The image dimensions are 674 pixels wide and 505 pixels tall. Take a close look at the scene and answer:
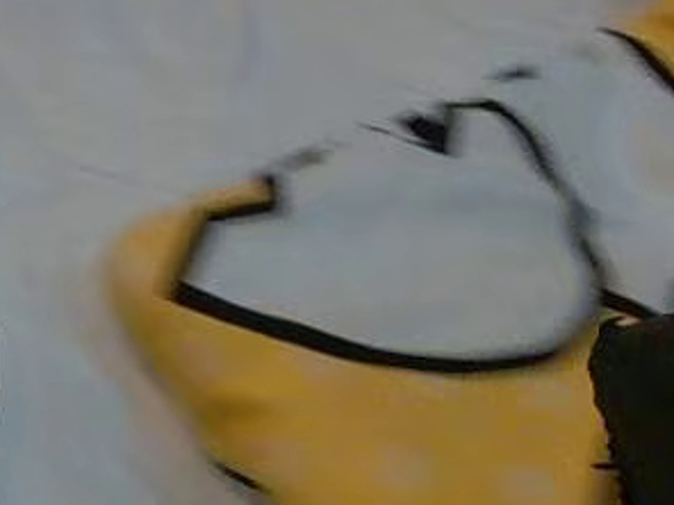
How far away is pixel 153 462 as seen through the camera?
22.2 cm

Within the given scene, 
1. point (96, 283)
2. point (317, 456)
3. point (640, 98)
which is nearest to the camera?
point (317, 456)

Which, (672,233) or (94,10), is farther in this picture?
(94,10)

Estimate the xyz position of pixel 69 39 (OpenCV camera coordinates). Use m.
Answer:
(-0.096, -0.076, 0.327)

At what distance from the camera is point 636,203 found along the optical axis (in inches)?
10.62

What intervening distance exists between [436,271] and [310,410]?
53 millimetres

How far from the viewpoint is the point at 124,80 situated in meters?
0.312

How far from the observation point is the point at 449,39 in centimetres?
34.3

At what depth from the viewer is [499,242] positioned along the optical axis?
25.2 cm

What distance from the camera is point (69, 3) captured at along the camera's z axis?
0.344 meters

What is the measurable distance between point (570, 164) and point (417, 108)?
57 mm

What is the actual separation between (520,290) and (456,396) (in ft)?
0.125

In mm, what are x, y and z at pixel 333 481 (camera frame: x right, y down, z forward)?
(-1, 50, 205)

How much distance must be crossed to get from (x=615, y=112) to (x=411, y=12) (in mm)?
95

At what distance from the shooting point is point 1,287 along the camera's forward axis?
246mm

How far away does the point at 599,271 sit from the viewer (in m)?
0.250

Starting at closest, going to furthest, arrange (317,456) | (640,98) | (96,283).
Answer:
(317,456)
(96,283)
(640,98)

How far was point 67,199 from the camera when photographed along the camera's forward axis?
0.270 m

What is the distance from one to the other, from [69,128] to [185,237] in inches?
3.26

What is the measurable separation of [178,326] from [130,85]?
0.397 feet

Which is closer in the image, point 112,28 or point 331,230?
point 331,230

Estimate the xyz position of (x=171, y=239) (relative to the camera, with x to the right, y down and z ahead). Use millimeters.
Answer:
(-42, -3, 235)
